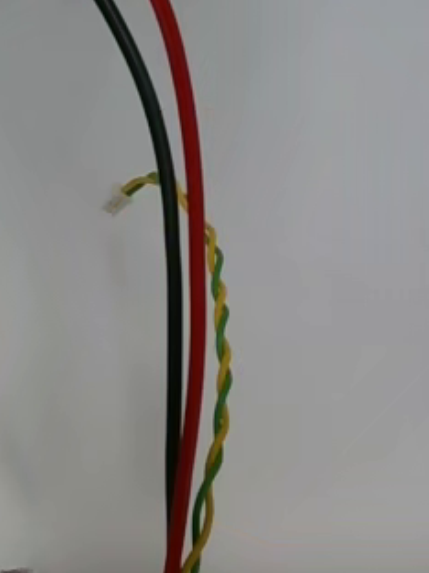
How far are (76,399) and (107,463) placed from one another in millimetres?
20

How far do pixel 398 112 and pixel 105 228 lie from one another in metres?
0.071

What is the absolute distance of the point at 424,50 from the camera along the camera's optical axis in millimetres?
160

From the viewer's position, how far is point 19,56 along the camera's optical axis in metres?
0.165

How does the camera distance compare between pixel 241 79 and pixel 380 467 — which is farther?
pixel 380 467

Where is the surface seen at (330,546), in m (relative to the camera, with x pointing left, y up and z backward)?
(-0.031, -0.069, -0.190)

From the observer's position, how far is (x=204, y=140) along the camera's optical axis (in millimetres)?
167

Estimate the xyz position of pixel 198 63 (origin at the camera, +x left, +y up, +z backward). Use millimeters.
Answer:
(4, 49, -163)

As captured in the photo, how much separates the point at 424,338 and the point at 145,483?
8.0cm

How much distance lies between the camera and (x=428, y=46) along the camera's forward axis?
0.160 metres

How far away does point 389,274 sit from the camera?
0.565ft

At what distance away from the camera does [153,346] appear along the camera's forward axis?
0.589 feet

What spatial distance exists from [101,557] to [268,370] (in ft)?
0.238

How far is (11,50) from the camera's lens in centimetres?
16.4

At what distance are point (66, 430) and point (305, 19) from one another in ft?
0.374

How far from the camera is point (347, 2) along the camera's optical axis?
0.520ft

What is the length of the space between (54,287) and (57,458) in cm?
4.7

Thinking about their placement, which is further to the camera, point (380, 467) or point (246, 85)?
point (380, 467)

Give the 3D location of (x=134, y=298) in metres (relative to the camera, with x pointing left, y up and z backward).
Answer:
(0.020, -0.003, -0.177)

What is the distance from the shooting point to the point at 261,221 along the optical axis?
0.560 feet
